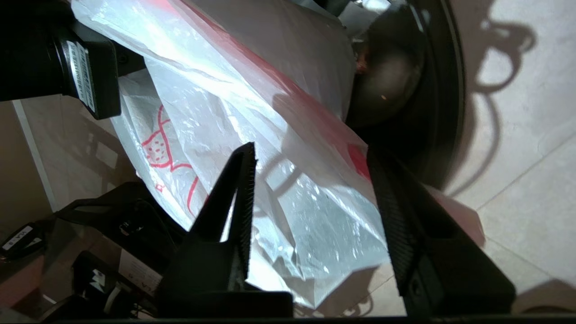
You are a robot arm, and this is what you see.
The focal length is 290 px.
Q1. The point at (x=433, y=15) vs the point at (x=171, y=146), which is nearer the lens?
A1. The point at (x=171, y=146) is the nearer one.

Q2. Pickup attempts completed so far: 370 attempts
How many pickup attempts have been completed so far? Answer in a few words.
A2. 370 attempts

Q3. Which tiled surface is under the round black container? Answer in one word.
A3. Floor

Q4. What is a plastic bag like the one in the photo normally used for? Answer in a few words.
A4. Carrying or holding things

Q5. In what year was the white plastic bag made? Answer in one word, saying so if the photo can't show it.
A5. Unknown

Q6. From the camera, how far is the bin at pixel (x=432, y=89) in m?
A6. Approximately 0.427 m.

